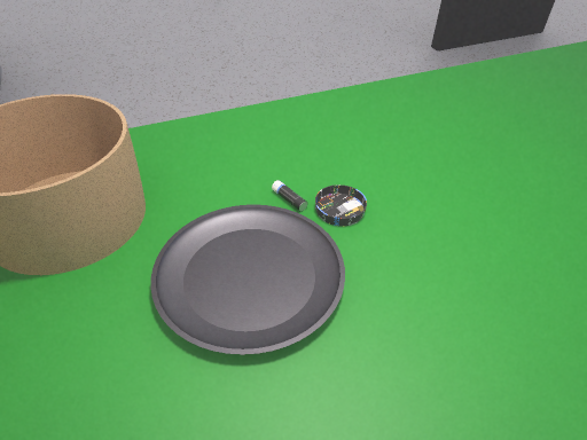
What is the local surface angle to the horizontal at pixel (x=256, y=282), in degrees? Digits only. 0
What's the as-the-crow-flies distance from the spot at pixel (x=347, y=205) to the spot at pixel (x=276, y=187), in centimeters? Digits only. 8.7
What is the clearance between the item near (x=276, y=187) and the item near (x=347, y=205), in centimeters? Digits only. 0.8
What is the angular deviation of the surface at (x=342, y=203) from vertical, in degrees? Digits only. 90
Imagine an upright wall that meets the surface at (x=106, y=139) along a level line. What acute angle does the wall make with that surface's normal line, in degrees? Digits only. 89
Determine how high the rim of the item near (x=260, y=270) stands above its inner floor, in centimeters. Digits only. 1.1
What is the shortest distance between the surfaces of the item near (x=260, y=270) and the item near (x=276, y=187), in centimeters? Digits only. 1.5
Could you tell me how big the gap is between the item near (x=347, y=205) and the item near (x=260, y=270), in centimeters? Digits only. 1.8
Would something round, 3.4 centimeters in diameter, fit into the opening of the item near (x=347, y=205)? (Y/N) Y
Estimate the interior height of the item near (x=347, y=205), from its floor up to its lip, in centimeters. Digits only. 1.1
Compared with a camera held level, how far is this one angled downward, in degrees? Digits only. 43
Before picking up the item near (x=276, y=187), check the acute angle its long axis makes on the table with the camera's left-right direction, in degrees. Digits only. 50
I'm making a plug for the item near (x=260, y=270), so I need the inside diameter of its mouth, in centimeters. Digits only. 17.8
